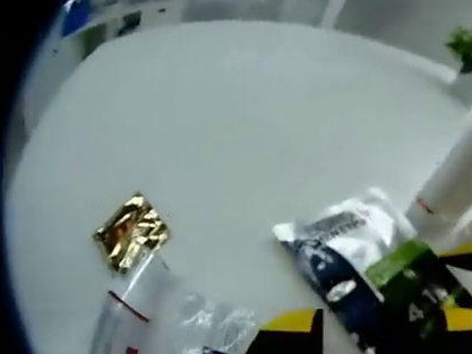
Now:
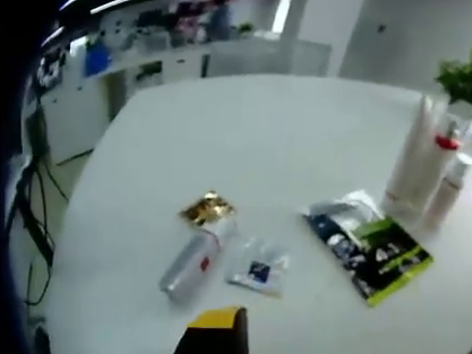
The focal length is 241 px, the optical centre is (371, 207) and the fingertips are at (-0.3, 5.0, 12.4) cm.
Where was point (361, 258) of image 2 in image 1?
[385, 323]
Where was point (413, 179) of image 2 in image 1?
[463, 186]
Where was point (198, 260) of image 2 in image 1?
[118, 352]
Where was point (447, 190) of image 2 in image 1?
out of view
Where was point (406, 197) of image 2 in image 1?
[448, 210]
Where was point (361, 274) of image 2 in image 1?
[385, 351]
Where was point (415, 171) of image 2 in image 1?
[469, 177]
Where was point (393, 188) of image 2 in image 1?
[431, 197]
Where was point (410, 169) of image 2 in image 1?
[464, 175]
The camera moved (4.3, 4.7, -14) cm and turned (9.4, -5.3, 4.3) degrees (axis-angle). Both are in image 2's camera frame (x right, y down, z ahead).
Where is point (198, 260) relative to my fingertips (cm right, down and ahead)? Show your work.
In image 1: (118, 352)
Lens distortion: too large to triangulate
Estimated depth ≈ 18.8 cm
Right of the camera ≈ -17.2 cm
Down from the camera ≈ 5.2 cm
From the fingertips = (right, down, depth) - fingertips = (-17.2, 5.2, 18.8) - (-0.3, 5.0, 12.4) = (-16.9, 0.2, 6.4) cm
Between the fingers? no
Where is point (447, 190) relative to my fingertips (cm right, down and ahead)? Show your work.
In image 1: out of view, so can't triangulate
Estimated depth ≈ 33.0 cm
Right of the camera ≈ 10.8 cm
Down from the camera ≈ -2.3 cm
From the fingertips = (right, down, depth) - fingertips = (10.8, -2.3, 33.0) - (-0.3, 5.0, 12.4) = (11.1, -7.3, 20.6) cm
Between the fingers? no
